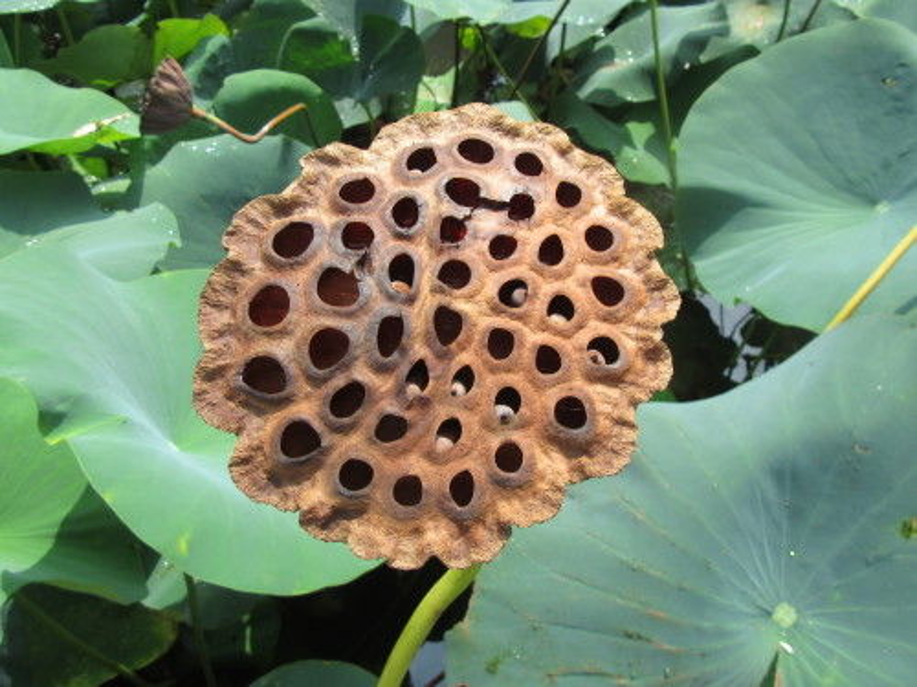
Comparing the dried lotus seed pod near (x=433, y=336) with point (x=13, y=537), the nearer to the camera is the dried lotus seed pod near (x=433, y=336).
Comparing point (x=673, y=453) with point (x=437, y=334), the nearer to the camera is point (x=437, y=334).
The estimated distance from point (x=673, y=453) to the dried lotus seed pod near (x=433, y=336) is 14.5 cm.
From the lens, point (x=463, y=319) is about 34.0 cm away.
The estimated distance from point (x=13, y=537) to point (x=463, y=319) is 19.2 cm.
